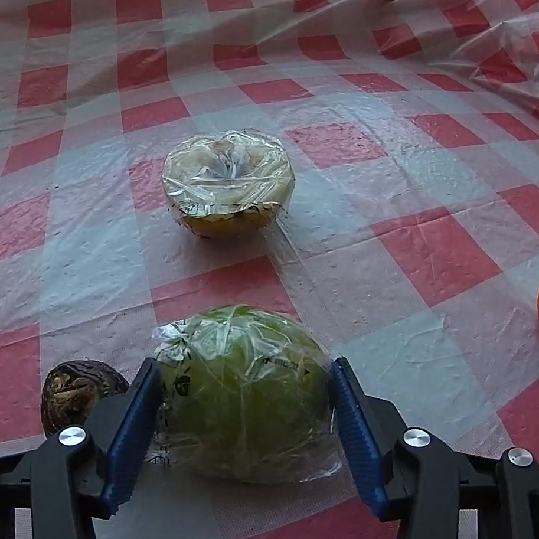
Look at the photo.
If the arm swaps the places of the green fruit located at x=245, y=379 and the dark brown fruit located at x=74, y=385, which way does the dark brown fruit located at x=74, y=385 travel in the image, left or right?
right
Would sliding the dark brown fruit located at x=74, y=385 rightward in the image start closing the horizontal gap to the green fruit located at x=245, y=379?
yes
